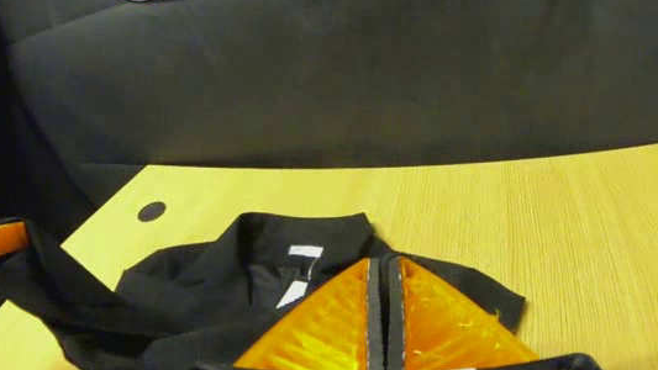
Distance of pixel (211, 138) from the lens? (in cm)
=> 72.4cm
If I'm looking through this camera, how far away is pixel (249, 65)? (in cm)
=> 59.5cm
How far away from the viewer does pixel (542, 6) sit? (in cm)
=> 40.1cm
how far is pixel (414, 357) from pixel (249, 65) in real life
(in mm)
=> 584mm
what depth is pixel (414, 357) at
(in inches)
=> 3.5in
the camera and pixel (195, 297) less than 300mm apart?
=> no
